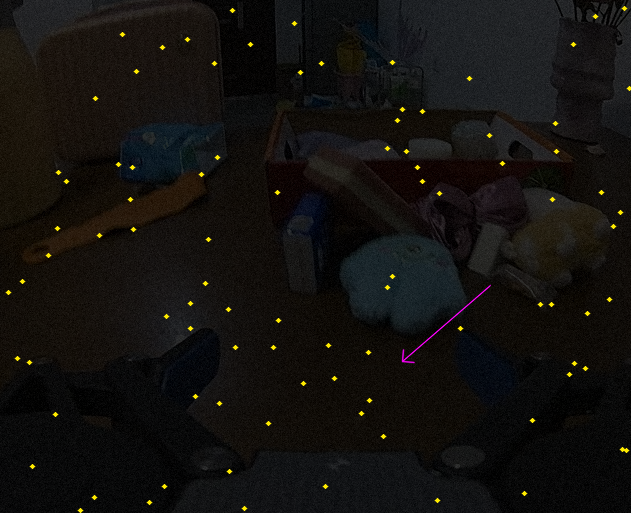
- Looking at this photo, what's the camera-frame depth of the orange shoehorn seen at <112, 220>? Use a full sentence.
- The distance from the camera to the orange shoehorn seen at <112, 220> is 43.9 cm.
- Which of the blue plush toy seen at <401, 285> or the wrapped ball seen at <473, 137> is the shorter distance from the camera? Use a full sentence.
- Between the wrapped ball seen at <473, 137> and the blue plush toy seen at <401, 285>, the nearer to the camera turns out to be the blue plush toy.
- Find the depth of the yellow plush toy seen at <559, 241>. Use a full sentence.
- The yellow plush toy seen at <559, 241> appears at a camera distance of 29.4 cm.
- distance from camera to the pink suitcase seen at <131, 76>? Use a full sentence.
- The pink suitcase seen at <131, 76> appears at a camera distance of 55.7 cm.
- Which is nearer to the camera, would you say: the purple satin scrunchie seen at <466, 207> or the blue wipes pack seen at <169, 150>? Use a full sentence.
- Checking the purple satin scrunchie seen at <466, 207> against the blue wipes pack seen at <169, 150>, the one with less depth is the purple satin scrunchie.
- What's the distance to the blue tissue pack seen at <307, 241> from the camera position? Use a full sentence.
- The camera's distance to the blue tissue pack seen at <307, 241> comes out to 30.5 cm.
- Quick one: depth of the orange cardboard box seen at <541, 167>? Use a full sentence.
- The z-distance from the camera to the orange cardboard box seen at <541, 167> is 38.6 cm.
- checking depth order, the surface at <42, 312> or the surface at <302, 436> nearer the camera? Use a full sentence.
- Of the surface at <42, 312> and the surface at <302, 436>, the shallower in depth is the surface at <302, 436>.
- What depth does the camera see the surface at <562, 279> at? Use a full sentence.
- The estimated depth of the surface at <562, 279> from the camera is 30.2 cm.
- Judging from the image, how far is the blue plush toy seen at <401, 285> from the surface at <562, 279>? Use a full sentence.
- The distance separating the blue plush toy seen at <401, 285> and the surface at <562, 279> is roughly 13.9 cm.
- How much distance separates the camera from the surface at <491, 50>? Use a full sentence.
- In this image, the depth of the surface at <491, 50> is roughly 134.8 cm.
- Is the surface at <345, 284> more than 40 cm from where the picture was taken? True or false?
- false
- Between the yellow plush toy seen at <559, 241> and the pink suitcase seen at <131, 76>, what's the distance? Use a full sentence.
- Measured in 3D, the distance from the yellow plush toy seen at <559, 241> to the pink suitcase seen at <131, 76> is 59.6 cm.
